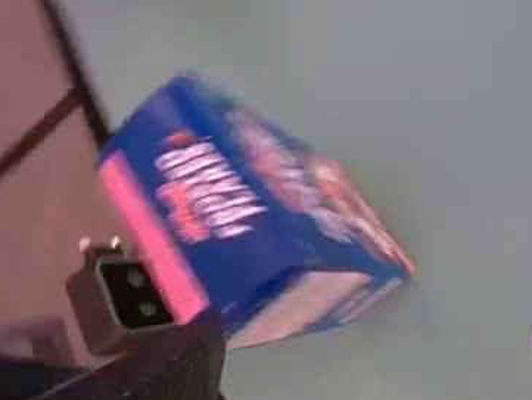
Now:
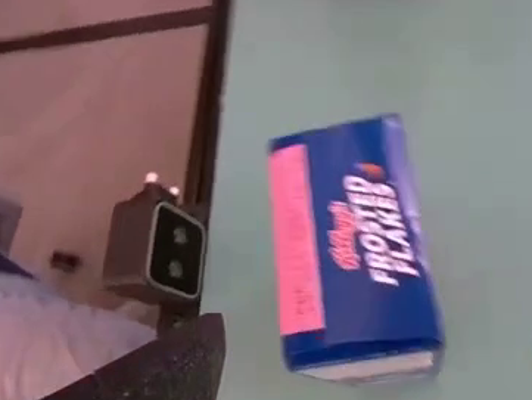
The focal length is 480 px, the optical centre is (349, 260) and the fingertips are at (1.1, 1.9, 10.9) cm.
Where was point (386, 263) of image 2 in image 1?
[232, 215]
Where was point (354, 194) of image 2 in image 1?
[174, 169]
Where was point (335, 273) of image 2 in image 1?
[193, 250]
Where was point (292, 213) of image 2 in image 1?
[138, 216]
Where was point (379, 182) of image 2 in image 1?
[193, 144]
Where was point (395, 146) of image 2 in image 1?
[191, 102]
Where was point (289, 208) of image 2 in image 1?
[134, 214]
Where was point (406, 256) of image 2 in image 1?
[247, 198]
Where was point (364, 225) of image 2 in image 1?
[194, 192]
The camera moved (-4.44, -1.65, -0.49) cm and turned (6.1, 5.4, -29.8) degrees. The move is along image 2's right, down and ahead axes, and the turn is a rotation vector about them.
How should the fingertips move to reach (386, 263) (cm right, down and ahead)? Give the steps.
Same point in image 1: (232, 215)
Lens distortion: small
With the camera's turn undone = (232, 215) rotated by (-6.1, -5.4, 29.8) degrees = (212, 199)
Shift in x = 212 − 386 = -174 px
Pixels from centre = 212 − 349 = -137 px
Depth = (focal length × move right − pixels from centre × move ahead) / shift = (480 × (-4.44) − (-137) × (-0.49)) / (-174) = (-2131.2 − 67.13) / (-174) = -2198.33 / (-174) = 12.6 cm
Right of the camera = (x − centre x) × depth / focal length = (386 − 349) × 12.6 / 480 = 1.0 cm
Down from the camera = (y − centre y) × depth / focal length = (263 − 260) × 12.6 / 480 = 0.1 cm
From the fingertips = (right, down, depth) − fingertips = (1.0, 0.1, 12.6) − (1.1, 1.9, 10.9) = (-0.1, -1.8, 1.7) cm
If I closed now, would that point be between the fingertips? no
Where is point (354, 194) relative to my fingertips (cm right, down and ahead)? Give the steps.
Same point in image 1: (174, 169)
Lens distortion: small
With the camera's turn undone = (174, 169) rotated by (-6.1, -5.4, 29.8) degrees = (185, 130)
Shift in x = 185 − 354 = -169 px
Pixels from centre = 185 − 349 = -164 px
Depth = (focal length × move right − pixels from centre × move ahead) / shift = (480 × (-4.44) − (-164) × (-0.49)) / (-169) = (-2131.2 − 80.36) / (-169) = -2211.56 / (-169) = 13.1 cm
Right of the camera = (x − centre x) × depth / focal length = (354 − 349) × 13.1 / 480 = 0.1 cm
Down from the camera = (y − centre y) × depth / focal length = (194 − 260) × 13.1 / 480 = -1.8 cm
From the fingertips = (right, down, depth) − fingertips = (0.1, -1.8, 13.1) − (1.1, 1.9, 10.9) = (-1.0, -3.7, 2.2) cm
If I closed now, would that point be between the fingertips? no
